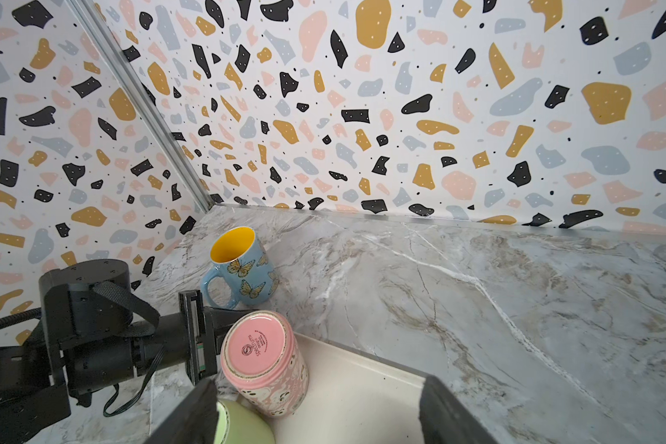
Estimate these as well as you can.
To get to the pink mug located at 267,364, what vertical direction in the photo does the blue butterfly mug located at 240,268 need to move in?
down
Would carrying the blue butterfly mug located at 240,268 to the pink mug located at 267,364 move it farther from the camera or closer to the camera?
closer
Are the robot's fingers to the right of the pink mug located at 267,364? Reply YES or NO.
YES
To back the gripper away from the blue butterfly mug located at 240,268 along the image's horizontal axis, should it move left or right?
right
